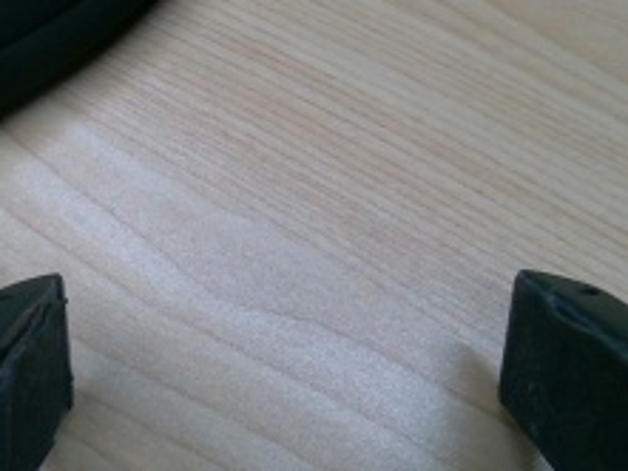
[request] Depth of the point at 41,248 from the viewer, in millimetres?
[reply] That's 114 millimetres.
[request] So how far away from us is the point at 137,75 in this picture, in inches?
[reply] It's 5.5 inches away.
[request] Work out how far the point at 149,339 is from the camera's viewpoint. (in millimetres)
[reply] 107 millimetres, roughly.
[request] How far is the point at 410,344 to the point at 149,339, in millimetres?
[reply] Just about 47 millimetres.
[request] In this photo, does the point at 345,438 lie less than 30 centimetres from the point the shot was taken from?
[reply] Yes
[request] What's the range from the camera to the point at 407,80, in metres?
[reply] 0.148 metres or so.
